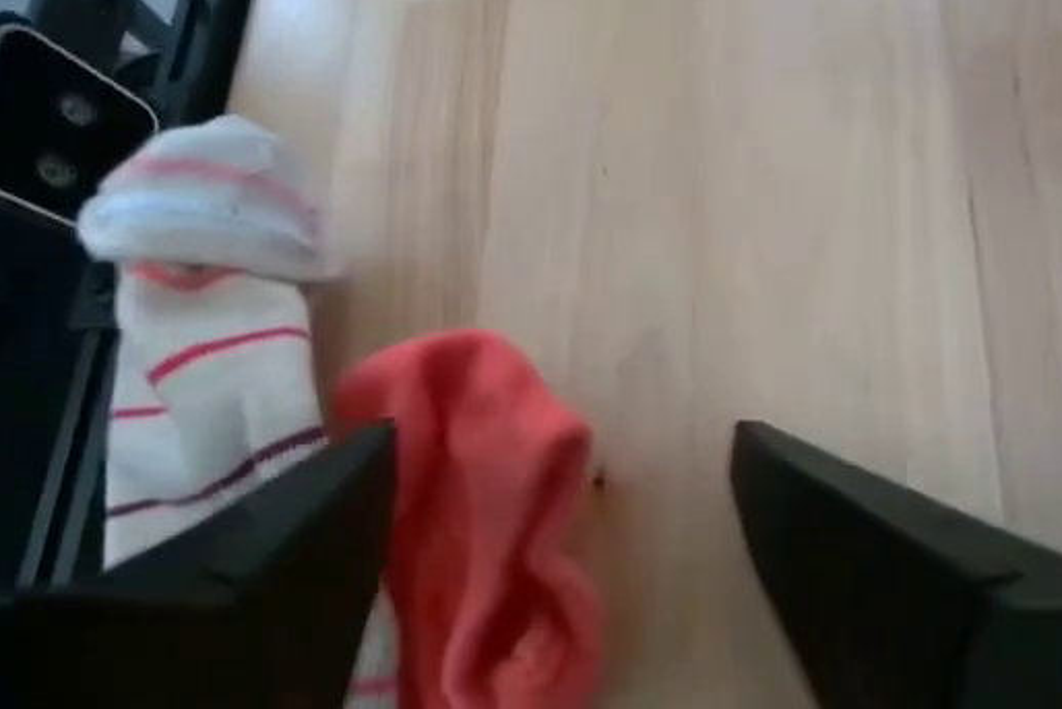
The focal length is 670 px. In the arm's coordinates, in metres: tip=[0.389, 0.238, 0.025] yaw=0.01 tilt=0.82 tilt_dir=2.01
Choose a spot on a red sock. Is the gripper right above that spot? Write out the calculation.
Red sock: pixel (480, 511)
Where the gripper would land: (572, 449)
Offset right in the picture ≈ -0.012 m
Offset up in the picture ≈ -0.010 m
Picture right, in the arm's axes = (cos(yaw), sin(yaw)) = (cos(0.01), sin(0.01)) = (1.000, 0.010)
Picture up, in the arm's axes = (-sin(yaw), cos(yaw)) = (-0.010, 1.000)
Move = offset right × picture right + offset up × picture up = -0.012 × (1.000, 0.010) + (-0.010) × (-0.010, 1.000) = (-0.012, -0.010) m
Target = tip + move = (0.389, 0.238) + (-0.012, -0.010) = (0.377, 0.228) m
Distance to move = √((-0.012)² + (-0.010)²) = 0.016 m
Lined up (within 0.02 m)? 0.016 < 0.02, so yes
